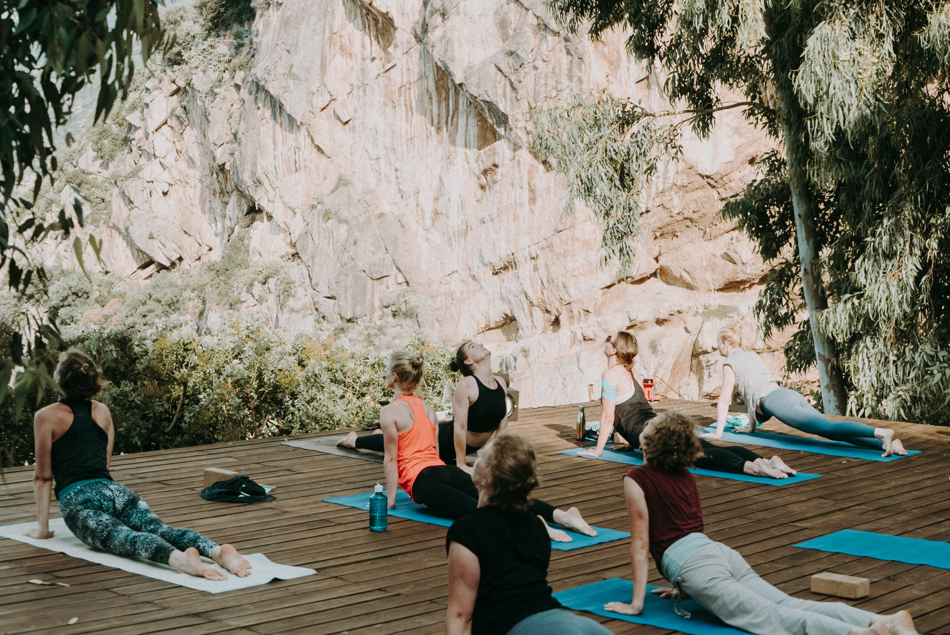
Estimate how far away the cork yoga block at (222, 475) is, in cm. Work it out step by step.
Edges: (202, 487), (238, 473)
Real size ≈ 26.0 cm
Size in the image = √((238 − 202)² + (487 − 473)²) = 39 px
Focal length ≈ 870 px
Depth = focal length × real size ÷ size in the image = 870 × 26.0 ÷ 39 = 580.0 cm
